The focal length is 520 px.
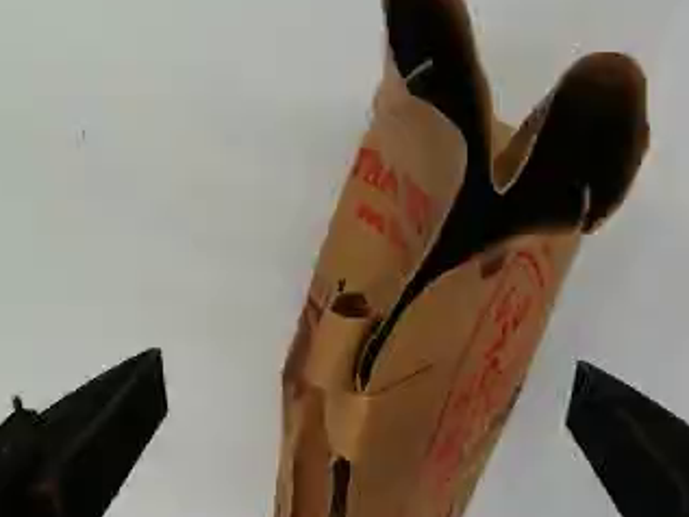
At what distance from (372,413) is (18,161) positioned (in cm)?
56.7

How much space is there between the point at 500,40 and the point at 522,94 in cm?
5.2

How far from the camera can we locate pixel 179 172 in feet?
1.777

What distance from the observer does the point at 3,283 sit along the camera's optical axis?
607 mm

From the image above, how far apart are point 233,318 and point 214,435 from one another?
0.475ft

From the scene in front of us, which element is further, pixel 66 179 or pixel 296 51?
pixel 66 179

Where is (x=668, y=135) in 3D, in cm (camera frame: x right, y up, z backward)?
(29.0, 11.1, -45.4)

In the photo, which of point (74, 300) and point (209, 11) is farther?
point (74, 300)

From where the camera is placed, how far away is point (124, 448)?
0.522 feet

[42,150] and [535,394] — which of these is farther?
[42,150]

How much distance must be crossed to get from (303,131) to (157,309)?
253 mm

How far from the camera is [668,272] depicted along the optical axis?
48.0cm

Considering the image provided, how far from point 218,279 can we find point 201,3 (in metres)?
0.271

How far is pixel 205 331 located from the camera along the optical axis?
0.575 m

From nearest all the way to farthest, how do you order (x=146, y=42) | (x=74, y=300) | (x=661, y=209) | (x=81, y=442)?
(x=81, y=442), (x=661, y=209), (x=146, y=42), (x=74, y=300)

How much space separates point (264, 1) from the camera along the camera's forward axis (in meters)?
0.490

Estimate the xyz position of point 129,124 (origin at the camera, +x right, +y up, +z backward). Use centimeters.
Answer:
(-21.9, 13.7, -53.9)

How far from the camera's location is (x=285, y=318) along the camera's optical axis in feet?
1.817

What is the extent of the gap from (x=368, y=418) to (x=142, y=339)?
0.498 meters

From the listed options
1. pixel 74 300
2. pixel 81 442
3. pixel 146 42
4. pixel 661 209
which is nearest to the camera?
pixel 81 442

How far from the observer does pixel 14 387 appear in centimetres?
63.1

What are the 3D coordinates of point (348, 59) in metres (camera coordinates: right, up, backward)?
(0.004, 0.187, -0.487)

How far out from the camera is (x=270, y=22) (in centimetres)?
49.3
